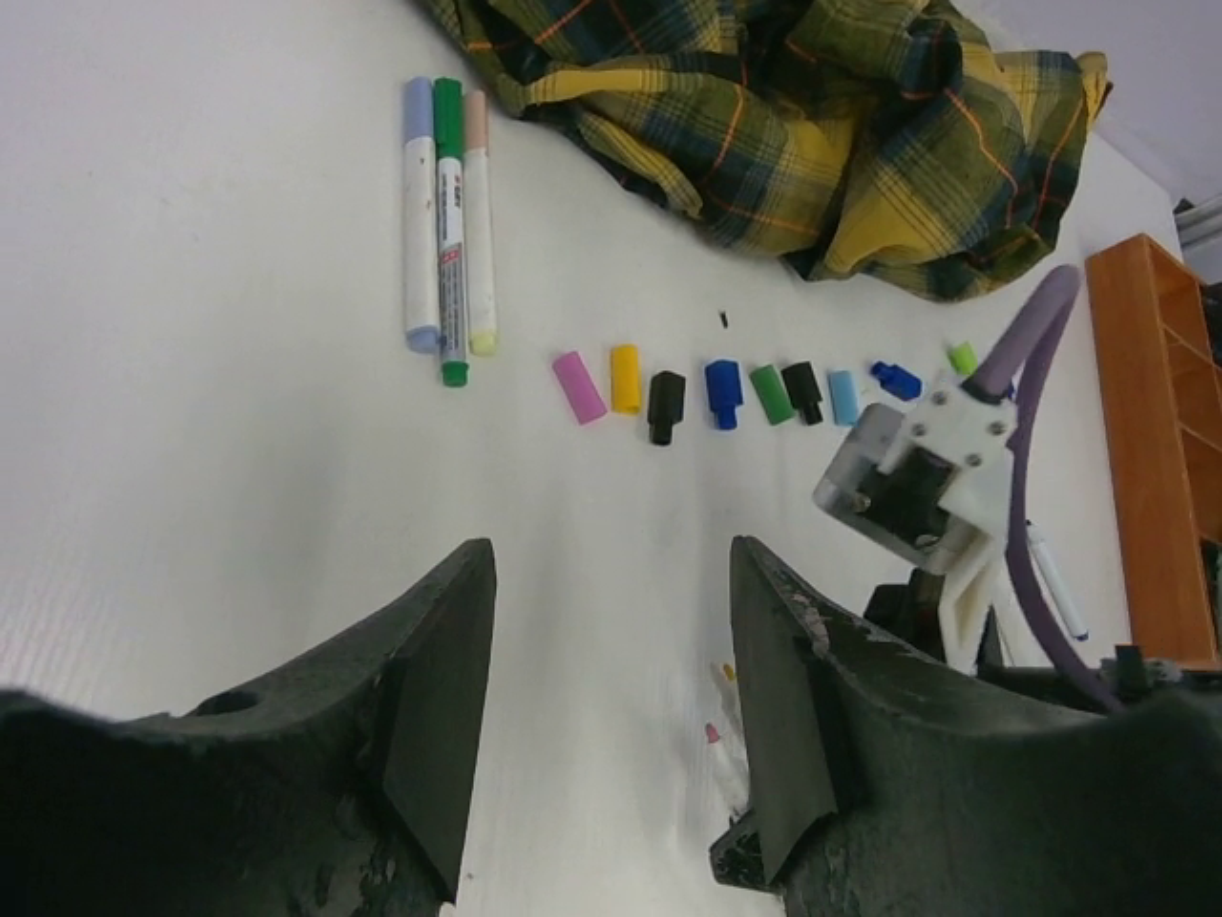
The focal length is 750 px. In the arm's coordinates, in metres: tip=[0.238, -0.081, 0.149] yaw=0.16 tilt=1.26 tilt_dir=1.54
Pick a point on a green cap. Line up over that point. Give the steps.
Green cap: pixel (447, 90)
Spot straight below the gripper: (406, 622)
Offset right in the image: about -0.008 m, after correcting for the viewing angle (in raw pixels, the point is right of the landing spot)
Offset up in the image: about 0.222 m
Image right, in the arm's axes = (cos(yaw), sin(yaw)) = (cos(0.16), sin(0.16)) = (0.987, 0.159)
Image up, in the arm's axes = (-sin(yaw), cos(yaw)) = (-0.159, 0.987)
Move = offset right * image right + offset up * image up = -0.008 * (0.987, 0.159) + 0.222 * (-0.159, 0.987) = (-0.043, 0.218) m
New position = tip + move = (0.238, -0.081) + (-0.043, 0.218) = (0.195, 0.137) m
Distance to move = sqrt((-0.043)^2 + 0.218^2) = 0.222 m
Lined up before moving (within 0.02 m)? 0.222 >= 0.02, so no
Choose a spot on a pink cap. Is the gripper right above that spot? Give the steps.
Pink cap: pixel (569, 371)
Spot straight below the gripper: (406, 622)
Offset right in the image: about 0.059 m
Offset up in the image: about 0.109 m
Image right, in the arm's axes = (cos(yaw), sin(yaw)) = (cos(0.16), sin(0.16)) = (0.987, 0.159)
Image up, in the arm's axes = (-sin(yaw), cos(yaw)) = (-0.159, 0.987)
Move = offset right * image right + offset up * image up = 0.059 * (0.987, 0.159) + 0.109 * (-0.159, 0.987) = (0.041, 0.117) m
New position = tip + move = (0.238, -0.081) + (0.041, 0.117) = (0.279, 0.036) m
Distance to move = sqrt(0.041^2 + 0.117^2) = 0.124 m
Lined up (within 0.02 m)? 0.124 >= 0.02, so no
